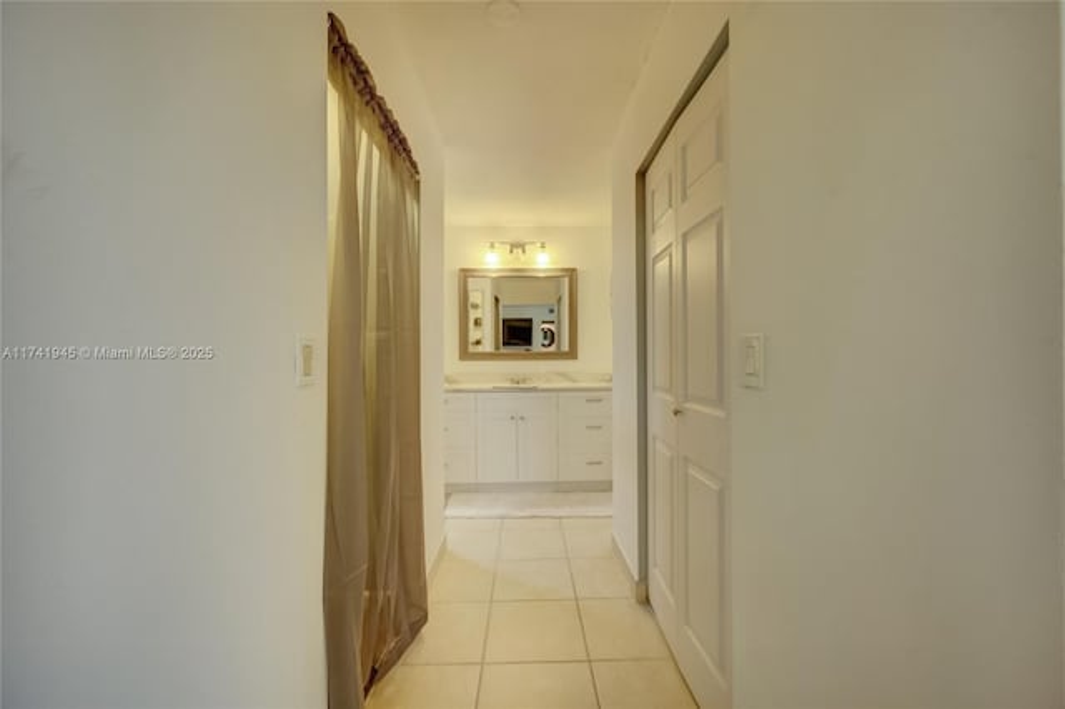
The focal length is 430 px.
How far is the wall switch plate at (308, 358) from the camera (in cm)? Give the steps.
Edges: (305, 337), (307, 385)
Physical size ~ 11.1 cm
Size in the image = sqrt((307 - 305)**2 + (385 - 337)**2) = 48 px
Distance from the camera = focal length * physical size / size in the image = 430 * 11.1 / 48 = 99.4 cm
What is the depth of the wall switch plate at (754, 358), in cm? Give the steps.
Edges: (752, 333), (752, 389)
Physical size ~ 13.2 cm
Size in the image = 389 - 333 = 56 px
Distance from the camera = focal length * physical size / size in the image = 430 * 13.2 / 56 = 101.4 cm
